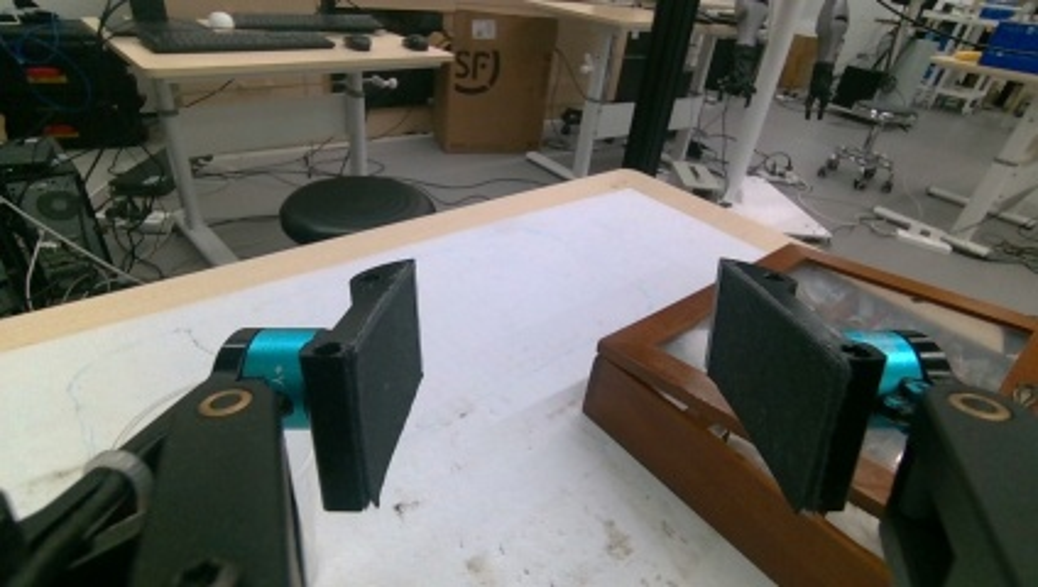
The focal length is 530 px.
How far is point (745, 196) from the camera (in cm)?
246.5
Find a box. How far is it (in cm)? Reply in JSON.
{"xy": [490, 86], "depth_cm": 251.9}
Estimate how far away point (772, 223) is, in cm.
222.9
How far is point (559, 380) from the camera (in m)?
0.38
